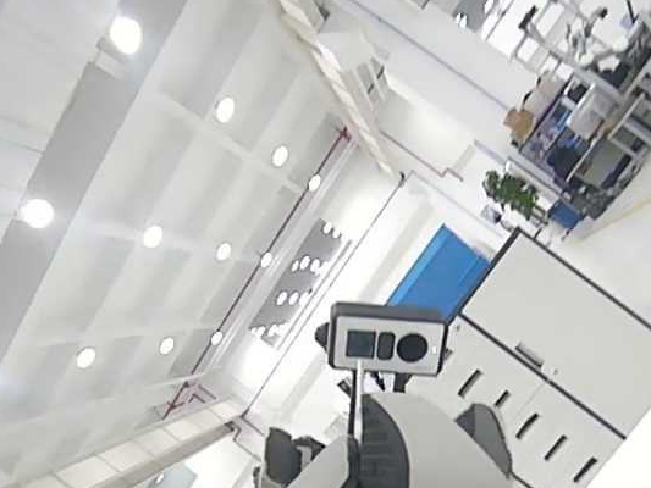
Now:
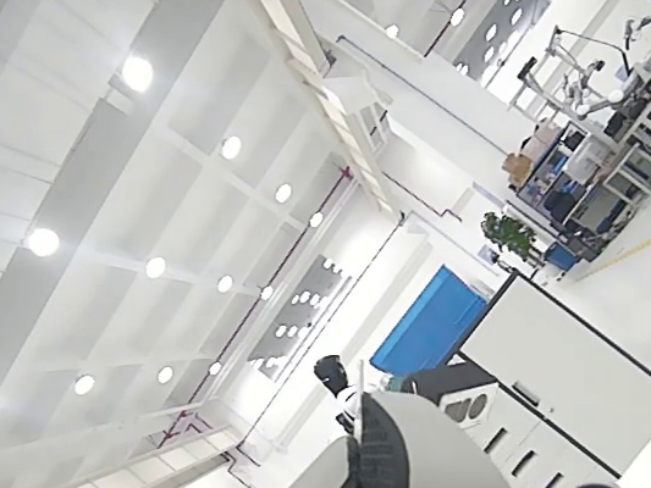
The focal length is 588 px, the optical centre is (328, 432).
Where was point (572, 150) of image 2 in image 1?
[575, 103]
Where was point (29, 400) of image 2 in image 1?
[31, 376]
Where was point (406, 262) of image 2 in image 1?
[407, 225]
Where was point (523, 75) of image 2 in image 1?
[524, 25]
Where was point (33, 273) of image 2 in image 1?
[29, 246]
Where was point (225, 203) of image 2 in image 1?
[221, 168]
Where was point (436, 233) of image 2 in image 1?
[437, 193]
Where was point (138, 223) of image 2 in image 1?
[133, 192]
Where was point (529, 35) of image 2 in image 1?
out of view
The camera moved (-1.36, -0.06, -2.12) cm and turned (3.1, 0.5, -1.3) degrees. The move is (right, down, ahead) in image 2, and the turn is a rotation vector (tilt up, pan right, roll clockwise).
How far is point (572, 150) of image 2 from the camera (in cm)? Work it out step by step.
Match in image 1: (575, 103)
Lens distortion: small
With the camera's turn undone = (575, 103) rotated by (-3.1, -0.5, 1.3) degrees = (569, 150)
Disparity in x = 569 − 572 = -3 px, too small to triangulate
Depth ≈ 492.6 cm
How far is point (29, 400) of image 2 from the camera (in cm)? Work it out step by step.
Match in image 1: (31, 376)
Lens distortion: too large to triangulate
Depth ≈ 465.2 cm
